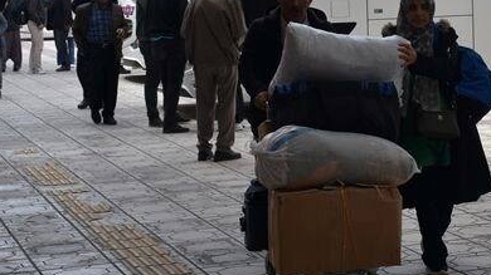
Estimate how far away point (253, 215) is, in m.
7.637
